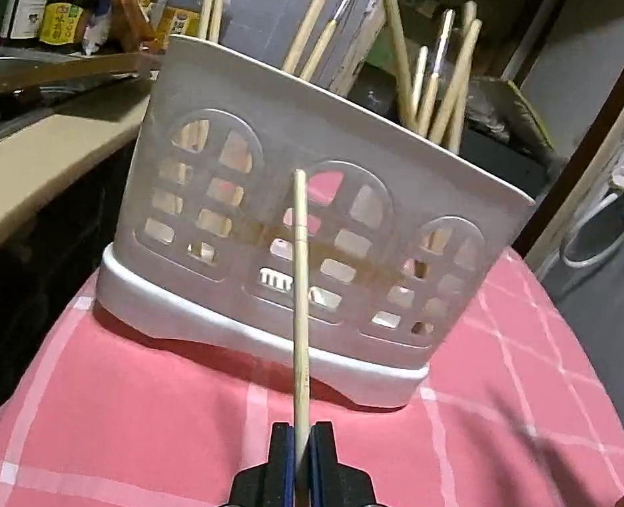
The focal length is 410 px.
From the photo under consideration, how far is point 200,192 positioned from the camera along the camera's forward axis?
0.494 feet

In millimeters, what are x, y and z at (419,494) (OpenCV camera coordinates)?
(54, 113, 167)

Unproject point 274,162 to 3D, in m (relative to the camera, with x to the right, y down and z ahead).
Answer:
(-0.013, -0.033, 0.145)

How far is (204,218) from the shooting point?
0.155 meters

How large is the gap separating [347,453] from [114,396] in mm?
109

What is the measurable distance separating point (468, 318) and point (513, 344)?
0.056 metres

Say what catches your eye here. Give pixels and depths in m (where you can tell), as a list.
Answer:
- white plastic utensil holder (294, 228)
- single wooden chopstick (301, 308): 0.128 m
- pink checked cloth (134, 415): 0.146 m

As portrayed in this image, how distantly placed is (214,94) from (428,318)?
129 mm

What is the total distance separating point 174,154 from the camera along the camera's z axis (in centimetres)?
14.5

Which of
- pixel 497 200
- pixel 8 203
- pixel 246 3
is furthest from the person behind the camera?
pixel 246 3

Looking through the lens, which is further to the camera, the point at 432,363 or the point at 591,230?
the point at 591,230

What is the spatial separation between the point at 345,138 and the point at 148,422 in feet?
0.437

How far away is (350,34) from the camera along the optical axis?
79.2 cm

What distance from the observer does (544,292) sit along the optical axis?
516 mm

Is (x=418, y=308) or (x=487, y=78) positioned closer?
(x=418, y=308)

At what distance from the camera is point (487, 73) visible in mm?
1906

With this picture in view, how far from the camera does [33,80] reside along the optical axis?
1.040ft

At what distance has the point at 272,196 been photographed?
15.0 centimetres
